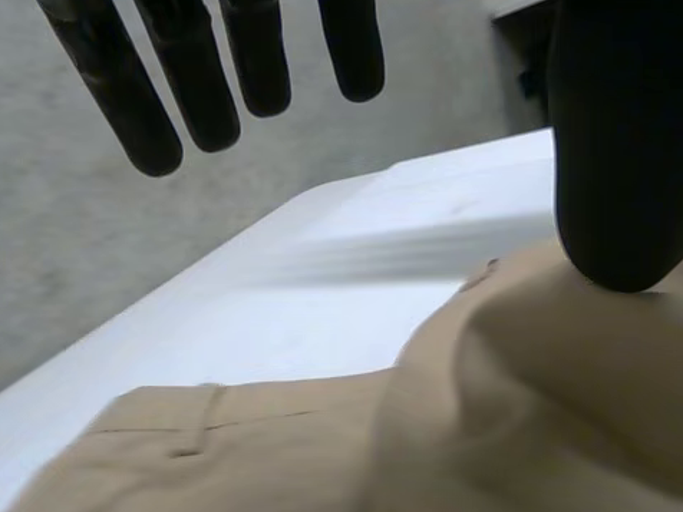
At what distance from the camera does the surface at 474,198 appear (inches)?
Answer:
21.3 in
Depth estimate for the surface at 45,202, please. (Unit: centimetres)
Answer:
62.2 cm
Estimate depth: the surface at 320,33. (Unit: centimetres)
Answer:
100.2 cm
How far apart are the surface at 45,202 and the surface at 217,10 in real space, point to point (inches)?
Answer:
15.8 in
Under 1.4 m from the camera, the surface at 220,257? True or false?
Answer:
true
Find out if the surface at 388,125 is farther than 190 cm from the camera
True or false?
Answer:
false
